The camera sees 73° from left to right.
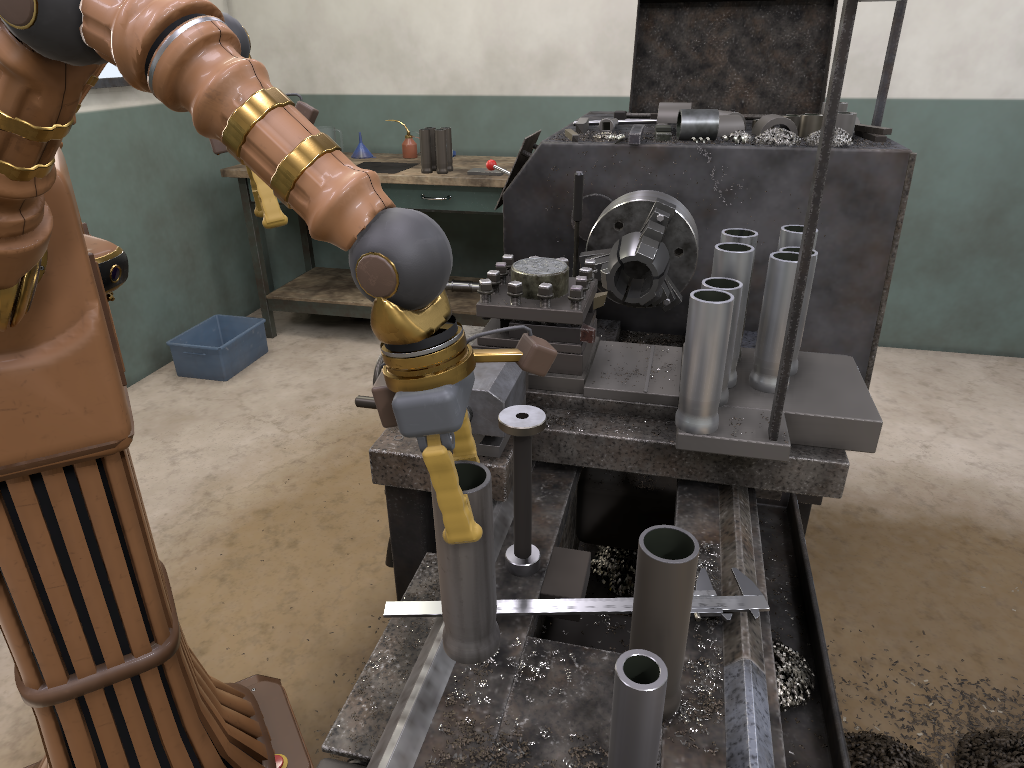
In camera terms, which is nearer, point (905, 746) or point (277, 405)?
point (905, 746)

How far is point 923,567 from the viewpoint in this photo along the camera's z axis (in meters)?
2.11

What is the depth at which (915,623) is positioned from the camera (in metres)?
1.91

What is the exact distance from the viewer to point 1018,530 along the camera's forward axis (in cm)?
226.1

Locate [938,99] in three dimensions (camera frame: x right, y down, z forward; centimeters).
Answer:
(189.6, -126.5, 309.7)

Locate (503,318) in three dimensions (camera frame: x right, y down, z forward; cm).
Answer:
(-1.2, -9.4, 100.5)

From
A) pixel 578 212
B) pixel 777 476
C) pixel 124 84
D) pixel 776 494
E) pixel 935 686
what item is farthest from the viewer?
pixel 124 84

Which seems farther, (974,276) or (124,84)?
(974,276)

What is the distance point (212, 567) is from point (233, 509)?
29.9 cm

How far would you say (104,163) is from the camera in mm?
3010

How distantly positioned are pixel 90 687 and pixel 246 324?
2792mm

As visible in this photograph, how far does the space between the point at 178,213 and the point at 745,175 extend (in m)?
3.02

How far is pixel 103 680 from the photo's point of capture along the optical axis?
3.362 ft

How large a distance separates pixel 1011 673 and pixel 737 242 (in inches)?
60.56

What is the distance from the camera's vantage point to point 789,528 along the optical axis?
157.9cm

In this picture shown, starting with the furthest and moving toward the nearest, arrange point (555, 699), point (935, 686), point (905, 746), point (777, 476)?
1. point (935, 686)
2. point (905, 746)
3. point (777, 476)
4. point (555, 699)

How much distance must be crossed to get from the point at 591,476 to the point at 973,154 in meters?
3.01

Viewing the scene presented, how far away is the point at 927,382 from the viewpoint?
3239mm

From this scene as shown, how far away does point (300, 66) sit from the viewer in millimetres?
3723

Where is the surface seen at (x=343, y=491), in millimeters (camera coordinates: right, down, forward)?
(-603, 385, 2493)

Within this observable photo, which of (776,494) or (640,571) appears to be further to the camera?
(776,494)

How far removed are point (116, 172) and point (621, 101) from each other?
235.3cm

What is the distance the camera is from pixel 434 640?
0.71 meters
